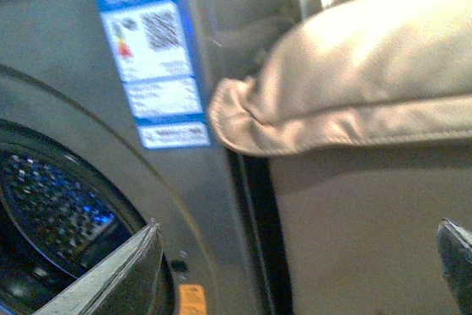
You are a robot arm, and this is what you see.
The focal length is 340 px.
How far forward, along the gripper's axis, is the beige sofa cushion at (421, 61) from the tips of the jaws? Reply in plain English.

Depth-wise, along the approach, the beige sofa cushion at (421, 61) lies in front of the fingers by 15 centimetres.

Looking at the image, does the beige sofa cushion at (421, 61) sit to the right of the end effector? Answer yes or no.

Yes.

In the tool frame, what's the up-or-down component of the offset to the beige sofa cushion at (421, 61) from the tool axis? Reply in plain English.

In the tool frame, the up-or-down offset from the tool line to the beige sofa cushion at (421, 61) is 1 centimetre up.

